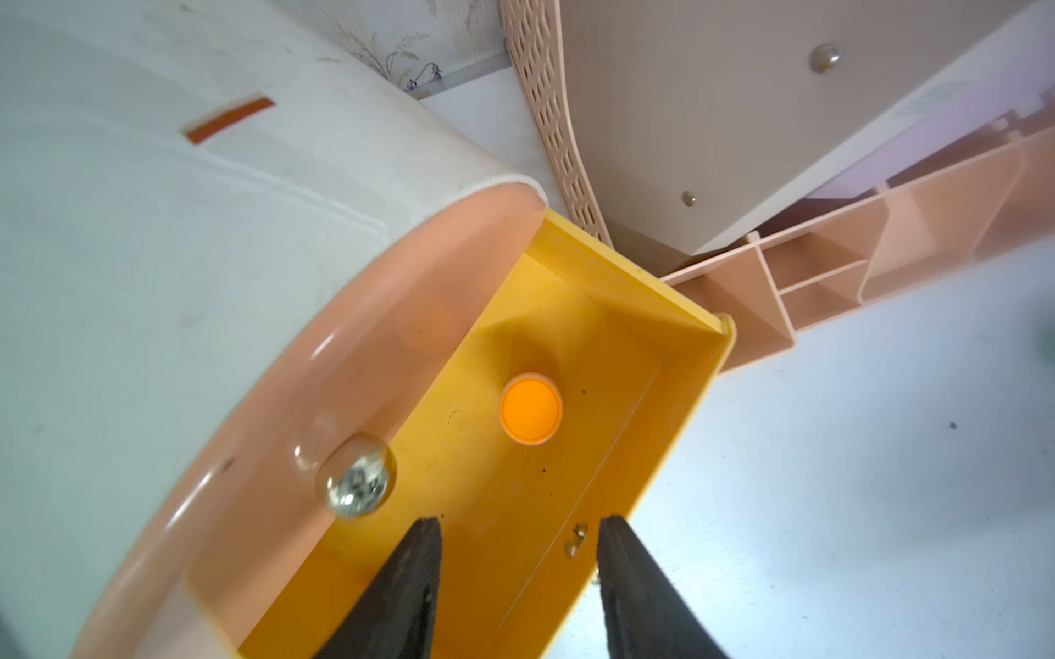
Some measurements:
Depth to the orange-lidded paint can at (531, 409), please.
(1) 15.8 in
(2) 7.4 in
(2)
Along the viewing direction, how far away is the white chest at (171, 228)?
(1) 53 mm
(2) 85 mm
(2)
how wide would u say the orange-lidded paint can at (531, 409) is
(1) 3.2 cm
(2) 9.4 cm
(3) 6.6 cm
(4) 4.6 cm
(1)
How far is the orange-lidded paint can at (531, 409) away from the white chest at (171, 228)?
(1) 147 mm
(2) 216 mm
(1)
